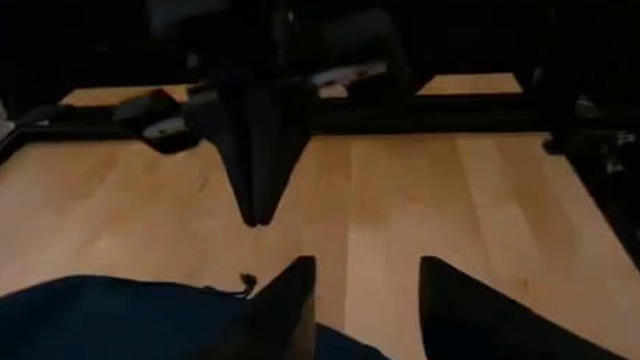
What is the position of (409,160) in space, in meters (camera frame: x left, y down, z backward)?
(-0.108, -0.023, -0.554)

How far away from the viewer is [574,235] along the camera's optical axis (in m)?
0.429

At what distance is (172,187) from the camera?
1.794ft

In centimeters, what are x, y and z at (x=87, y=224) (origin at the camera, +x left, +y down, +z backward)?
(25.9, 4.9, -50.3)

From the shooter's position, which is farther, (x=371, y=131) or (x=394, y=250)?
(x=371, y=131)

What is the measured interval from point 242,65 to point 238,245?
230mm

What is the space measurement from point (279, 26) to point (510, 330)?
0.761 ft

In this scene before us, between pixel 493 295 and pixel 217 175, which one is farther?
pixel 217 175

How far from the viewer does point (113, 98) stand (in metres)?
0.757

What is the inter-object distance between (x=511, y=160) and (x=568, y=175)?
2.41 inches

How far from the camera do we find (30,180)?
582 millimetres

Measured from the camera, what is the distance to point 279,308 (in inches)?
2.92

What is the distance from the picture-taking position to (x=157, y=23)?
0.239 metres

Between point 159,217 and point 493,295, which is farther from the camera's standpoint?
point 159,217

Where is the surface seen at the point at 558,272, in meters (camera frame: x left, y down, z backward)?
(-0.207, 0.080, -0.396)

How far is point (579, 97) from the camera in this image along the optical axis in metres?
0.558

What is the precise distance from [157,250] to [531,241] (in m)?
0.364

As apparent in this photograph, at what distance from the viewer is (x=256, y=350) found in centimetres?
6.0

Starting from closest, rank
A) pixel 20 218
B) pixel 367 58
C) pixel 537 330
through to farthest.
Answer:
pixel 537 330 < pixel 367 58 < pixel 20 218

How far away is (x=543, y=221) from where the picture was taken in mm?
447

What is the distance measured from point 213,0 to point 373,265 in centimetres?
27.4

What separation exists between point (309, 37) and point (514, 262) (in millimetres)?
273

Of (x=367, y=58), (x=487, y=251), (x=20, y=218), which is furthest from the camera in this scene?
(x=20, y=218)
